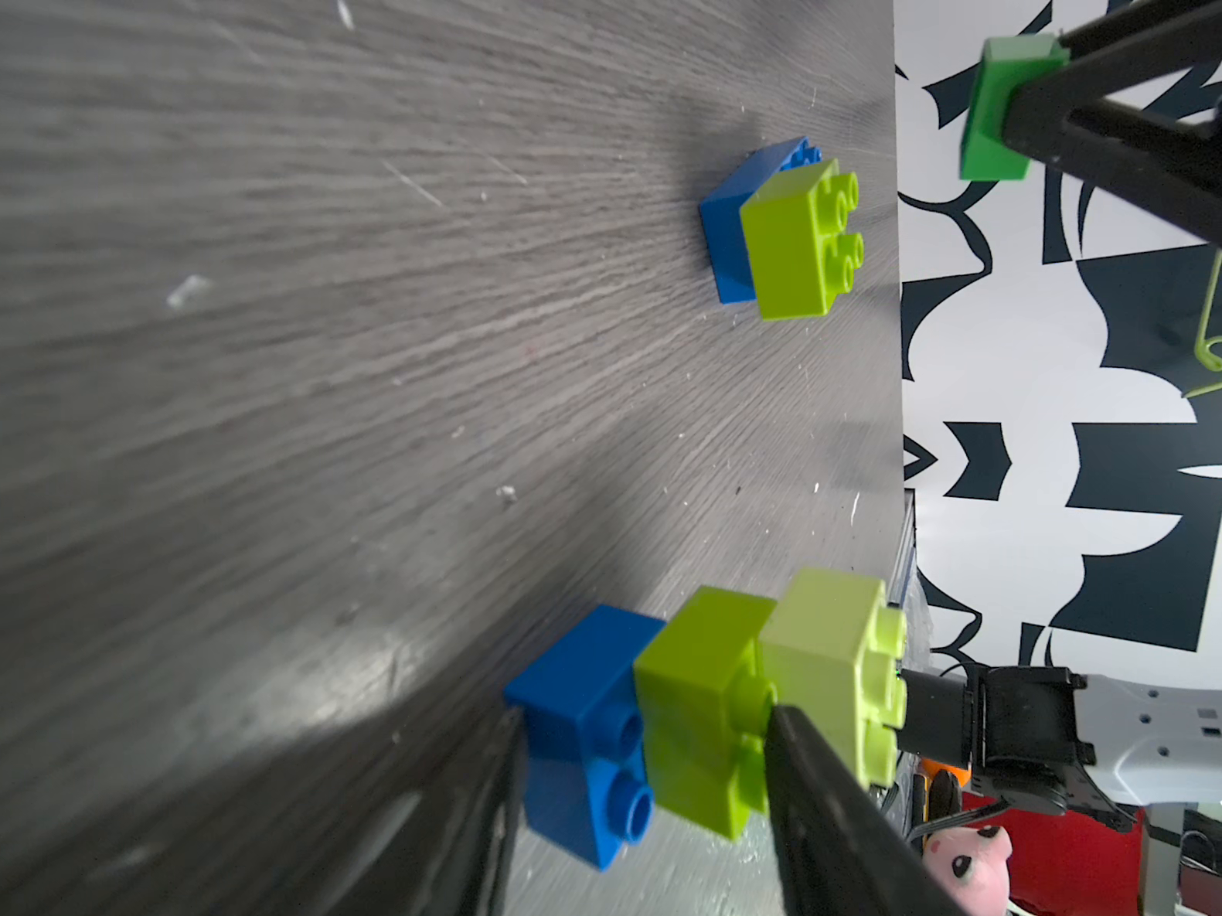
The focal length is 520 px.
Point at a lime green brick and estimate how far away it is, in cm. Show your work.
Position in the image: (805, 256)
Edge pixels: (748, 251), (849, 233)
Span in the image = sqrt((849 - 748)**2 + (251 - 233)**2) = 103 px
Actual span ~ 2.6 cm
Depth = focal length * actual span / span in the image = 520 * 2.6 / 103 = 13.1 cm
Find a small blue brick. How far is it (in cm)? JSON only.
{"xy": [589, 797], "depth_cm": 8.2}
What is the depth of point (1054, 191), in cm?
50.0
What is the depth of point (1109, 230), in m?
0.49
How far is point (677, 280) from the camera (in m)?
0.14
